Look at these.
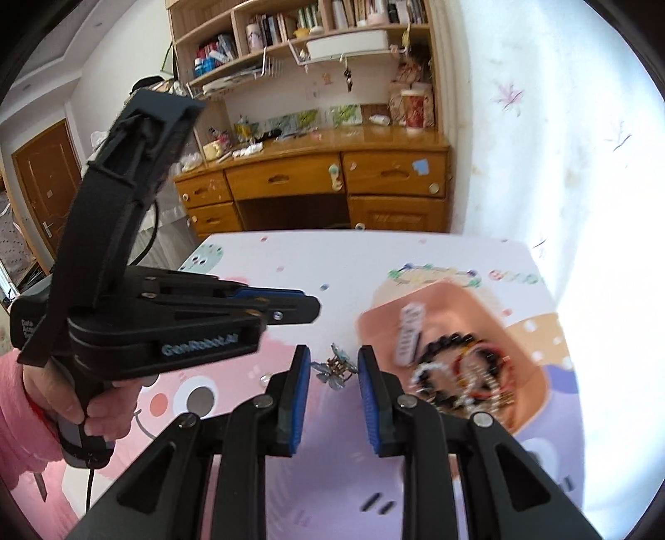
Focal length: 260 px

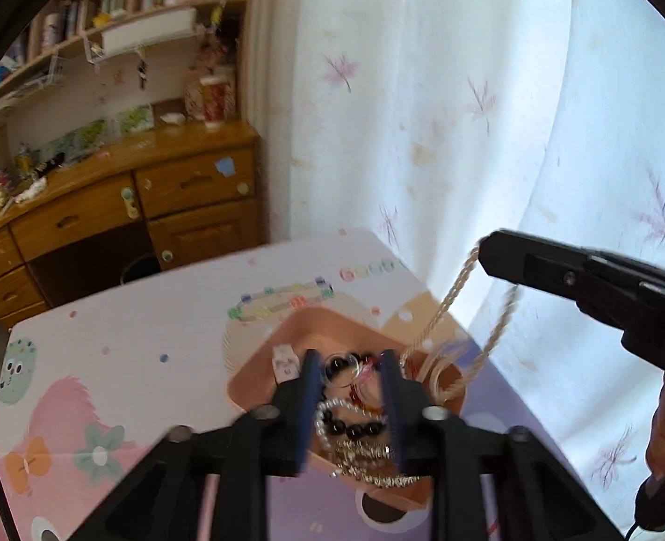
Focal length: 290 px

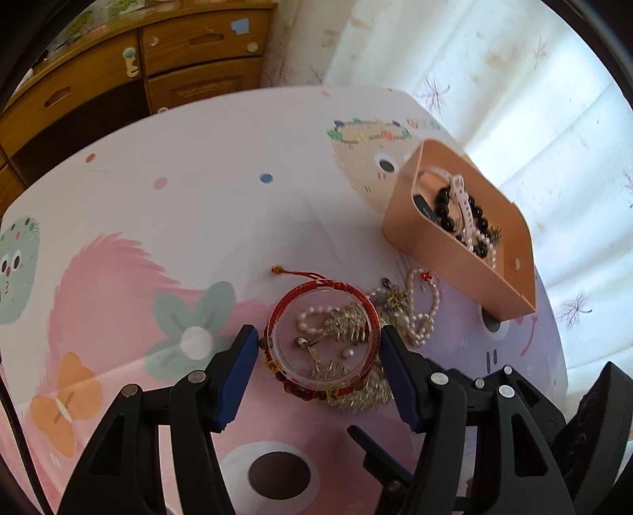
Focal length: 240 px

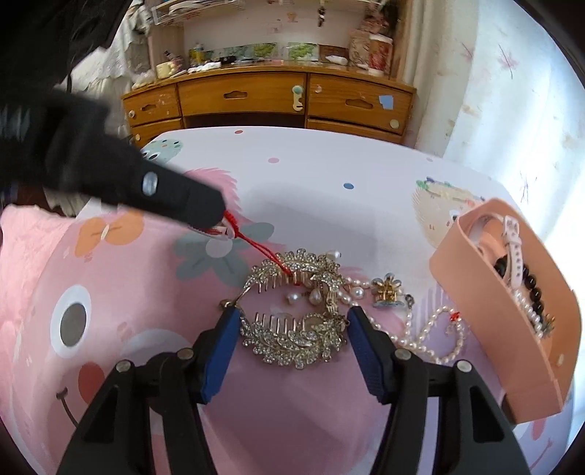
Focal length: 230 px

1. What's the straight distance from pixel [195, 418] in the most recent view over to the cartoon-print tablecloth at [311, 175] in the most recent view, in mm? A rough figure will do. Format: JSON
{"estimate_mm": 221}
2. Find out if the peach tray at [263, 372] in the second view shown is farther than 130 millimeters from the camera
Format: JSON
{"estimate": true}
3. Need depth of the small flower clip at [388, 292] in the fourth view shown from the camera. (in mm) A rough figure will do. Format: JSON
{"estimate_mm": 132}
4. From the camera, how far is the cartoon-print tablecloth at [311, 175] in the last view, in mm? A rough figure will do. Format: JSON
{"estimate_mm": 221}
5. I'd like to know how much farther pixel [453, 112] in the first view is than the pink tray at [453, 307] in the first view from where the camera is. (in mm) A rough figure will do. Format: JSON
{"estimate_mm": 294}
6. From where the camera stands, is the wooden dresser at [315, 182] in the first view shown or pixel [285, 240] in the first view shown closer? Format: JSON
{"estimate": "pixel [285, 240] in the first view shown"}
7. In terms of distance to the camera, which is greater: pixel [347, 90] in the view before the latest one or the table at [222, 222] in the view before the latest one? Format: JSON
{"estimate": "pixel [347, 90] in the view before the latest one"}
